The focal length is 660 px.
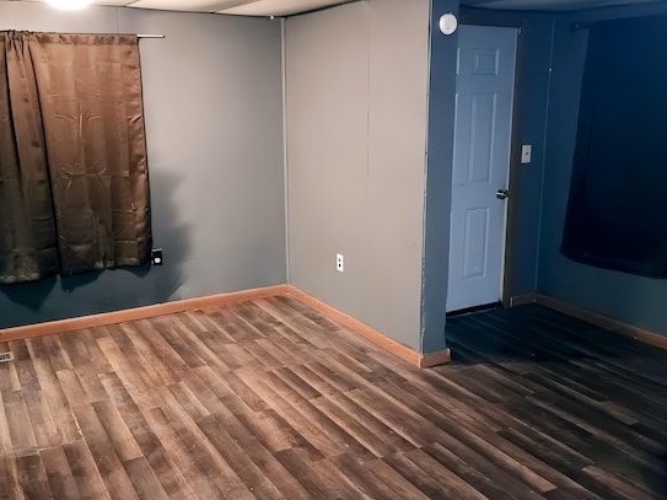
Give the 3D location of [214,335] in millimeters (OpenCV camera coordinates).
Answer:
(-815, 589, 4551)

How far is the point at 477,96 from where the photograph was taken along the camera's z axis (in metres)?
4.56

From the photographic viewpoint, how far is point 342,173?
15.0 ft

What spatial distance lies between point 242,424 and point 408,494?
0.98 metres

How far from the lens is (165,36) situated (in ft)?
15.2

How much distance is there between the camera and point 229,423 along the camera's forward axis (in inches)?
132

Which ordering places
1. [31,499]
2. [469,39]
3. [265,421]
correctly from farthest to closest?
[469,39]
[265,421]
[31,499]

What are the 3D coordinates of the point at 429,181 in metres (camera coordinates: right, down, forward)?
(0.55, -0.39, 3.78)

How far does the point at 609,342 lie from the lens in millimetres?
4415

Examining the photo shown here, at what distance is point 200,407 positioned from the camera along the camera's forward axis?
3.53 metres

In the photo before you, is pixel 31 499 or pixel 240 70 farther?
pixel 240 70

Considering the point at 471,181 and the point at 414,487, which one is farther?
the point at 471,181

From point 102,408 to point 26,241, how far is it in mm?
1471

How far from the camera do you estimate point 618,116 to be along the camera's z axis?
4366 millimetres

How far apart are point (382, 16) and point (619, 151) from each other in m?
1.82

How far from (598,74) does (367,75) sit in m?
1.60

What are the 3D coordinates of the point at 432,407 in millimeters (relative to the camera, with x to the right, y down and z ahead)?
(529, 836, 3507)

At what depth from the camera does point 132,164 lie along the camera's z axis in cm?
462

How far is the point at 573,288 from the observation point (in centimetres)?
492

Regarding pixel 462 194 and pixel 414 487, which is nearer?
pixel 414 487

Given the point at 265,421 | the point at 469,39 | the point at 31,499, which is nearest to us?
the point at 31,499

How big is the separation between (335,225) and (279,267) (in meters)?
0.87

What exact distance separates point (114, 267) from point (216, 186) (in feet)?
3.10
